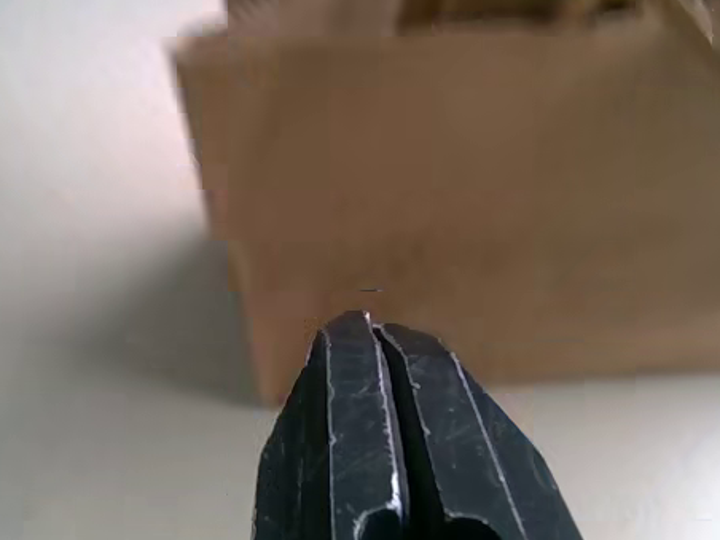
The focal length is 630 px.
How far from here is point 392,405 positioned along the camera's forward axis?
70mm

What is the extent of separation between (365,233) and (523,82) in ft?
0.155

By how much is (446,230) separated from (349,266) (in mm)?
24

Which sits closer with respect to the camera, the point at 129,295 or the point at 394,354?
the point at 394,354

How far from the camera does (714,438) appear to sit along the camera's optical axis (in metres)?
0.204

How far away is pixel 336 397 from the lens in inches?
2.70

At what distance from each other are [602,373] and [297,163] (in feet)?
0.460

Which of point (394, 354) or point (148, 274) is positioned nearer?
point (394, 354)

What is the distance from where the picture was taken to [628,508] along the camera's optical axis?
0.190 meters

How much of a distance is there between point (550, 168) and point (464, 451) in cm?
8.4

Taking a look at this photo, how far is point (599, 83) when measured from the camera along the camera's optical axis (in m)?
0.117

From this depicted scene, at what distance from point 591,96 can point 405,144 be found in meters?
0.036

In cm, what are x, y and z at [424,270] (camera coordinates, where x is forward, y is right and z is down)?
(15.3, 1.5, 0.0)

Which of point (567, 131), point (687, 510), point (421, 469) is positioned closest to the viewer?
point (421, 469)

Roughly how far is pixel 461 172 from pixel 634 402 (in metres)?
0.123

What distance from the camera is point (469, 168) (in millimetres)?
130

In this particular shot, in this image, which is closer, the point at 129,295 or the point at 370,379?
the point at 370,379

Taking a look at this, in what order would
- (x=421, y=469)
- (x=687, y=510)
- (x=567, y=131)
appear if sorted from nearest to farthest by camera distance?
1. (x=421, y=469)
2. (x=567, y=131)
3. (x=687, y=510)

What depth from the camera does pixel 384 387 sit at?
71 mm

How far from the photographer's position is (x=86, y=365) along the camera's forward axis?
20.8 cm

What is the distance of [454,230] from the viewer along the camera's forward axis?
14.5 centimetres

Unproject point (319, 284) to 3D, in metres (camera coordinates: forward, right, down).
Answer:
(0.151, -0.010, 0.003)

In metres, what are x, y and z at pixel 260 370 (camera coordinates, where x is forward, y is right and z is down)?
(0.175, -0.028, 0.028)
